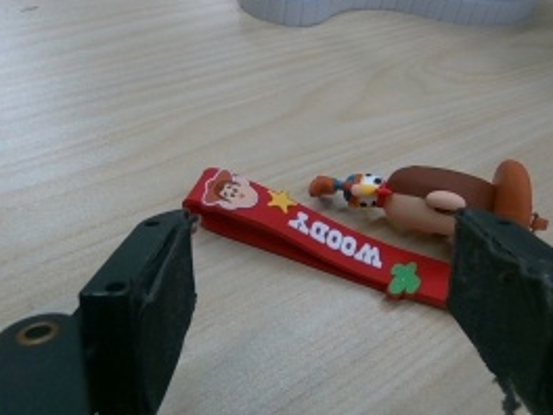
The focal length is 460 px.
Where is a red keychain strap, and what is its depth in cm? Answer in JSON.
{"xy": [252, 212], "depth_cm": 14.4}
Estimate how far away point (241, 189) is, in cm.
14.9
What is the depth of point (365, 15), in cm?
28.8
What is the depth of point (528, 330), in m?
0.07
